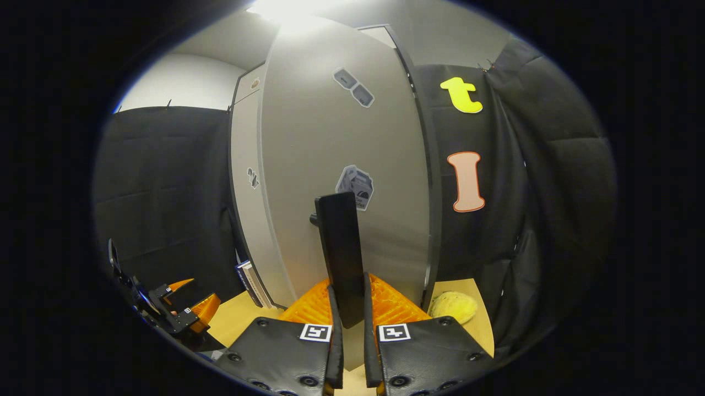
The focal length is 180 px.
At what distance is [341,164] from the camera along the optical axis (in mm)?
156

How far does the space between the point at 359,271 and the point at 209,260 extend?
0.60 metres

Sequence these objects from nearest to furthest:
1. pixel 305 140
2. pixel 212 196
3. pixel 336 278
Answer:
pixel 336 278, pixel 305 140, pixel 212 196

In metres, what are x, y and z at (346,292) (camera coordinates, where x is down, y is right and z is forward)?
(0.079, -0.005, 0.120)

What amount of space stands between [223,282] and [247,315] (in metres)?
0.23

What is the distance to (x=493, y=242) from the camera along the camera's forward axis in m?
0.54

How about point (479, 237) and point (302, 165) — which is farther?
point (479, 237)

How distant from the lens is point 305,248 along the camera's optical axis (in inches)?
6.22

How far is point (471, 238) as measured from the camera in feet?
1.91

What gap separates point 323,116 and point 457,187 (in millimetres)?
580

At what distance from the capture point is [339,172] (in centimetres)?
15.6

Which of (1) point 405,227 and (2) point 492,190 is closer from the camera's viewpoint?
(1) point 405,227

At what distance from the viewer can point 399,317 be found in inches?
3.07

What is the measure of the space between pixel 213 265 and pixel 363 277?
60.0cm

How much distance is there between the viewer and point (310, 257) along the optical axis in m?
0.16

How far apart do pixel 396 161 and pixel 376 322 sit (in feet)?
0.48

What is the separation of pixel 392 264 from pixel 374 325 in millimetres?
96

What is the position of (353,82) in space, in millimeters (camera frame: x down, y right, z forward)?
(-147, 0, 150)

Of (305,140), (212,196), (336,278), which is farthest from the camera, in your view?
(212,196)

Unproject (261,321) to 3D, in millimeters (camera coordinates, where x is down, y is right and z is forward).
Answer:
(70, -47, 61)

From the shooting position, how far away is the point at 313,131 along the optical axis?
154 mm

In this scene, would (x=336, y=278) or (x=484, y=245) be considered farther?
(x=484, y=245)

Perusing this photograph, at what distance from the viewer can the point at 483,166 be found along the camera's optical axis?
50.9cm
